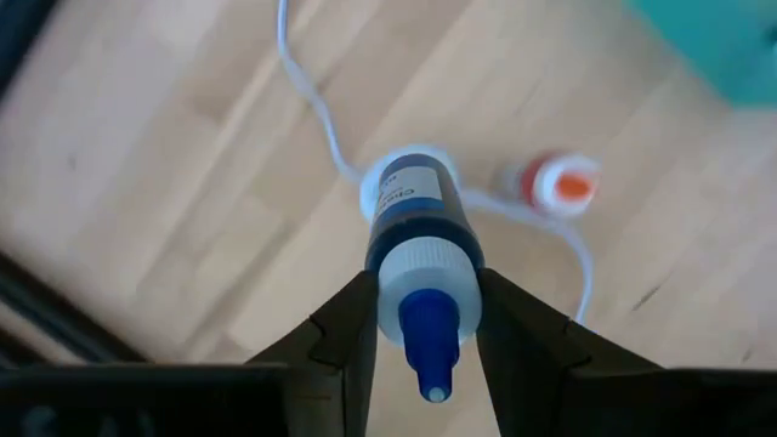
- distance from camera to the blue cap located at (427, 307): 8.9 cm
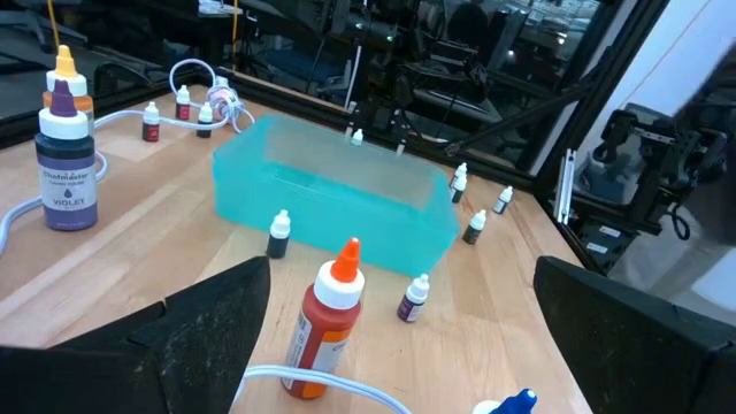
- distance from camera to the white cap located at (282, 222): 34.2 cm
